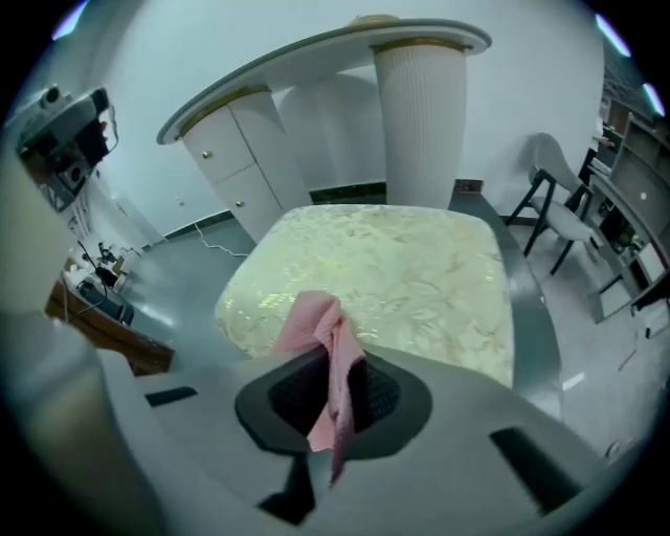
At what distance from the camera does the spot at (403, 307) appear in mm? 128mm
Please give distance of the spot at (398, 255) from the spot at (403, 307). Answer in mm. 56mm
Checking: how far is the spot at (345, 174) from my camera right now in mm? 947mm
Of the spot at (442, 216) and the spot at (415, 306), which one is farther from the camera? The spot at (442, 216)
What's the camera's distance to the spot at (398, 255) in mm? 159mm
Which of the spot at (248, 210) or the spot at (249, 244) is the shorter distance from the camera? The spot at (248, 210)
